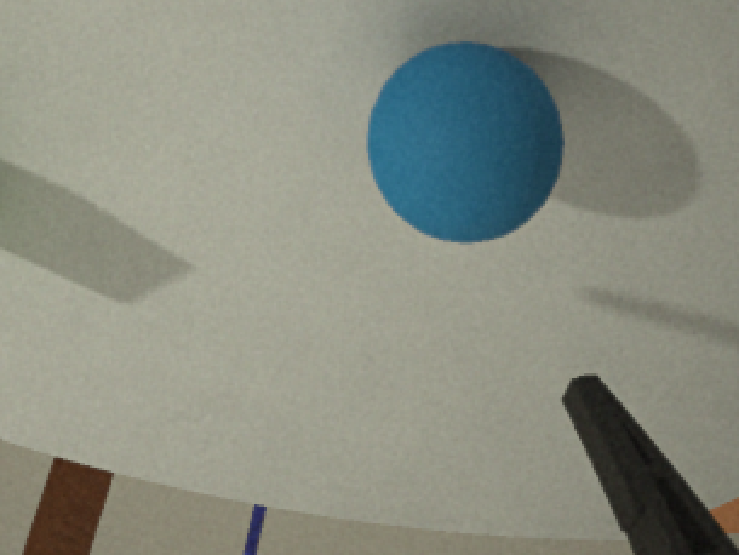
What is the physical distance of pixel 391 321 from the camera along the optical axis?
0.227 m

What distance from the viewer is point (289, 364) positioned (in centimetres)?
26.8

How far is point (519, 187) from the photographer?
108 mm

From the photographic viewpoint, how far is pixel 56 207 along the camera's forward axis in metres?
0.186

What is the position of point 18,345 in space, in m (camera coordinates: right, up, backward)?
(-0.187, -0.041, -0.298)

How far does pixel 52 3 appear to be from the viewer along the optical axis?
11.9 cm

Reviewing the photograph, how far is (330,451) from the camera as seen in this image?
0.372m

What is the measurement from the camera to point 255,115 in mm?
147

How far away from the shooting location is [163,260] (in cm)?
20.7

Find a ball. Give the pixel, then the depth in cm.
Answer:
(466, 141), 10.3 cm

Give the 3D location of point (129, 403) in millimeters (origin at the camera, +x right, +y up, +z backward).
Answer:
(-139, -78, -347)
